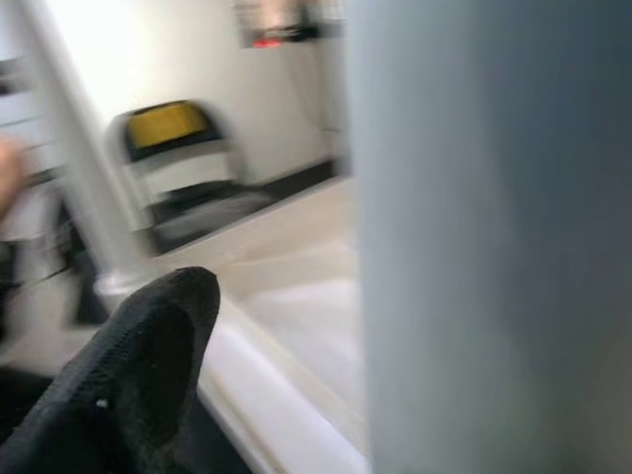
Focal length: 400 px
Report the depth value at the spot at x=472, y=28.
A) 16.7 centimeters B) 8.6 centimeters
B
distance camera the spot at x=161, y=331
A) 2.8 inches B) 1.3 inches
A
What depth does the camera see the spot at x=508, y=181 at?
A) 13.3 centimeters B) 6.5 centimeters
B
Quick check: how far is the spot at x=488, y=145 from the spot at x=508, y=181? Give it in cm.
0.7 centimeters
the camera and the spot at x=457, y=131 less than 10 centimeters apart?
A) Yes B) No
A
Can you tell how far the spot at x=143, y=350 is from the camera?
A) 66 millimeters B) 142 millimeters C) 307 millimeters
A
